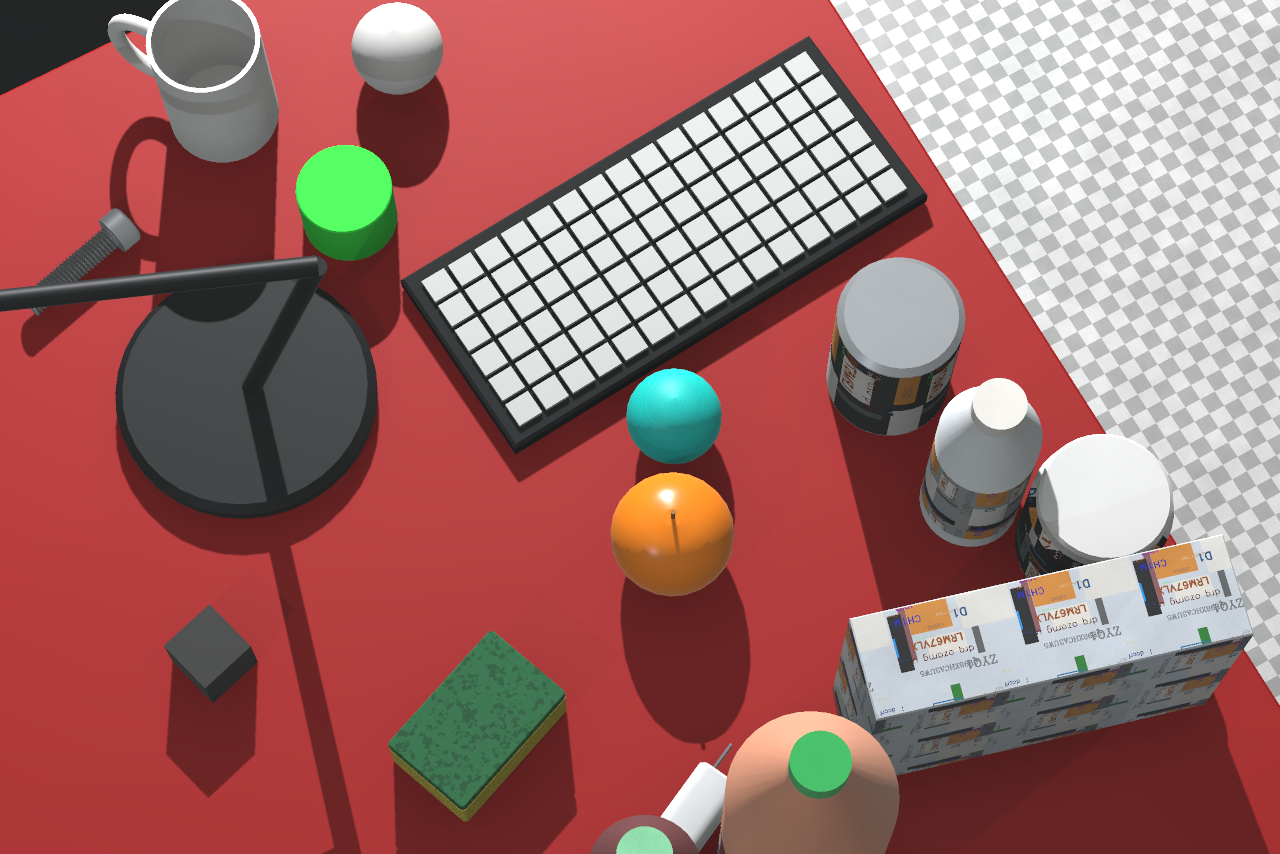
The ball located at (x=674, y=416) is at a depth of 1.82m.
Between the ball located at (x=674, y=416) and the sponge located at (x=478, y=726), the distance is 0.21m.
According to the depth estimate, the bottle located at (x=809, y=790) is 1.49m from the camera.
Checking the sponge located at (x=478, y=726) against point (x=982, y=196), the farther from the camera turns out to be point (x=982, y=196).
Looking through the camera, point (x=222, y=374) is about 1.87m away.
